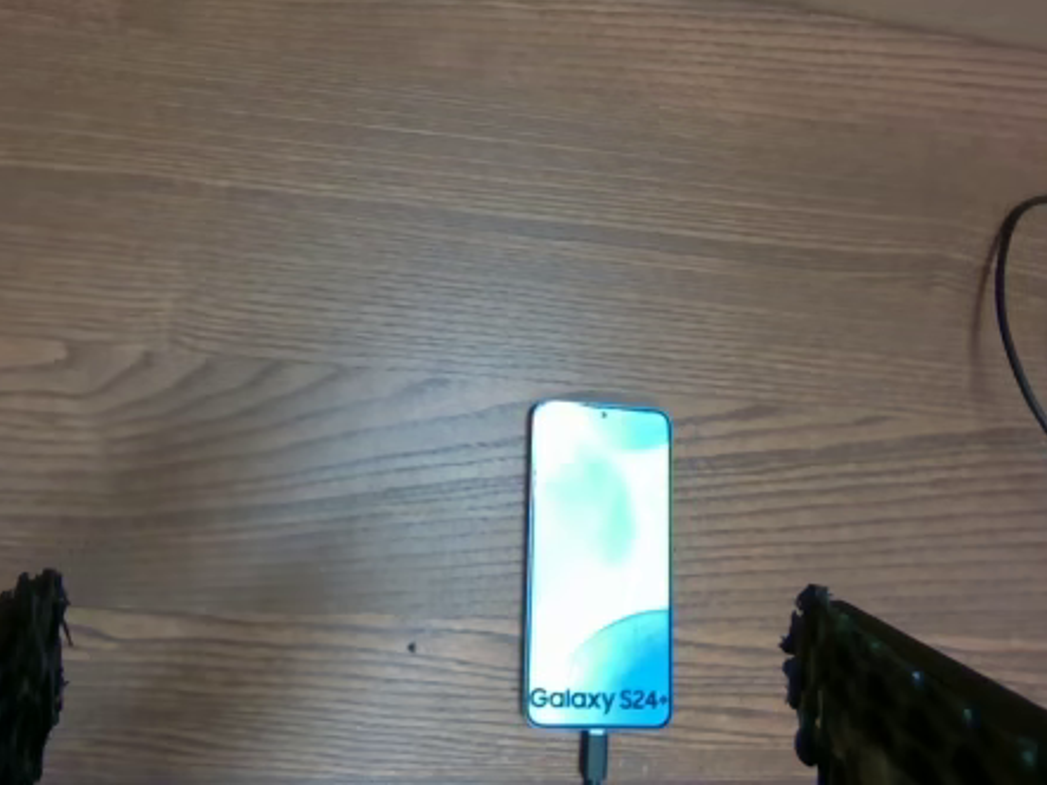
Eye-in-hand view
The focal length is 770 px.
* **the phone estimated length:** 156 mm
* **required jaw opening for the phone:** 73 mm
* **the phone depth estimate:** 371 mm
